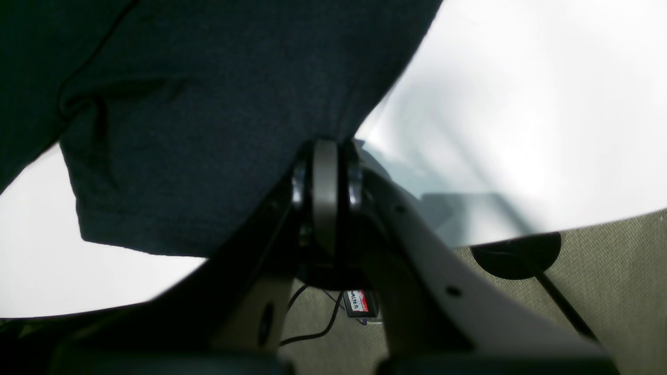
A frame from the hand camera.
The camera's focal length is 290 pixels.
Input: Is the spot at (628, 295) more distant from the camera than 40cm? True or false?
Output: true
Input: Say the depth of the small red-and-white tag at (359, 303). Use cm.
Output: It's about 84.1cm away.
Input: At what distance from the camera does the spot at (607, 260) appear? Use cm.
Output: I'd say 71.6cm.
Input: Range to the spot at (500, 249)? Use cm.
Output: Roughly 76.1cm.
